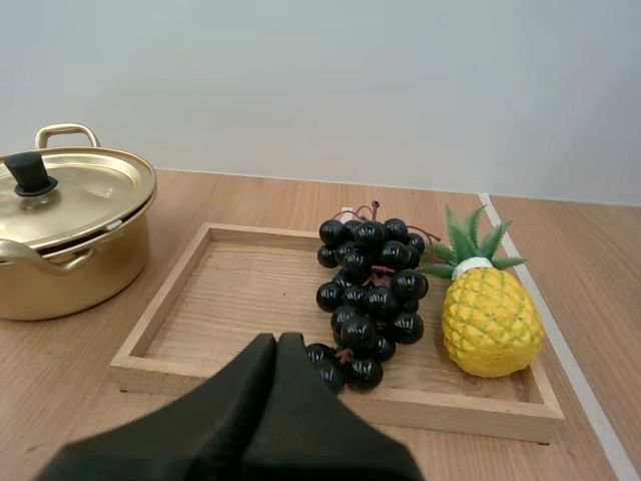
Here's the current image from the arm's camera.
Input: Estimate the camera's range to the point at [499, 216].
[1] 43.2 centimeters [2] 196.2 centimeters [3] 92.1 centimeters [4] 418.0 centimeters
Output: 1
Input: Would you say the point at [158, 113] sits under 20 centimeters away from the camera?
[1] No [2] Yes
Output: 1
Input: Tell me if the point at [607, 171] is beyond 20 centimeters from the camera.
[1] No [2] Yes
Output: 2
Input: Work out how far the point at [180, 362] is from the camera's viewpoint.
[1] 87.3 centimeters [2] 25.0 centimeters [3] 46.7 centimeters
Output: 2
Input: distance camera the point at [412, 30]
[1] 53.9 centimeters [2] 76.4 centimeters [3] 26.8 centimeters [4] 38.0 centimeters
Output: 4
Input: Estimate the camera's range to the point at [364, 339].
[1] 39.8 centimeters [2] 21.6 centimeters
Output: 2
